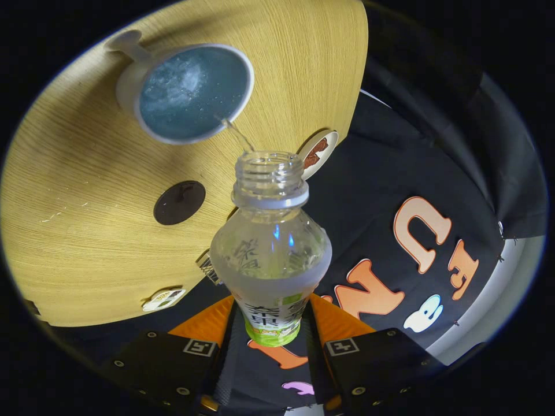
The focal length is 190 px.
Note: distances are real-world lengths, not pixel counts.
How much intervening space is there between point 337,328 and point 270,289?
0.05m

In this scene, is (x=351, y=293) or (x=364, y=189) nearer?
(x=351, y=293)

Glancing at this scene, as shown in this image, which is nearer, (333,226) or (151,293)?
(151,293)

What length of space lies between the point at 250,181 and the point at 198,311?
821 millimetres

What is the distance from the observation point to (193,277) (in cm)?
59.9

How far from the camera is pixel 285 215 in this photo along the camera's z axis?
0.08 metres

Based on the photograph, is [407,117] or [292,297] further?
[407,117]

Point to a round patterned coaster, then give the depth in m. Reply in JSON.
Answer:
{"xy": [319, 153], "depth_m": 0.551}

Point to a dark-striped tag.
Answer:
(207,267)

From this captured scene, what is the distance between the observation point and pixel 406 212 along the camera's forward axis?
647 mm

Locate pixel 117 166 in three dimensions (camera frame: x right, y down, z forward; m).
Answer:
(-0.169, -0.054, 0.143)

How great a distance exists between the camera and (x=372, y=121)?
762mm

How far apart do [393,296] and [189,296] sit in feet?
2.73

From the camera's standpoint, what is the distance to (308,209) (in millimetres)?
696

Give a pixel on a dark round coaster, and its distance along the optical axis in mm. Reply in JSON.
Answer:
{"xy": [179, 201], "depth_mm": 278}

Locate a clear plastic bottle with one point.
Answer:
(270,249)

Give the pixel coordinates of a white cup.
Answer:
[187,92]

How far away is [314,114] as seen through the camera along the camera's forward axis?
0.40 m

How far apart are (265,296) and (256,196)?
0.05 meters

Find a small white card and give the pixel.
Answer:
(163,300)

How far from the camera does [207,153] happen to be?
10.22 inches

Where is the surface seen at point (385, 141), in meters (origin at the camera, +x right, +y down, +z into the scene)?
(0.502, -0.362, 0.731)

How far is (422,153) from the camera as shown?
69.6 centimetres
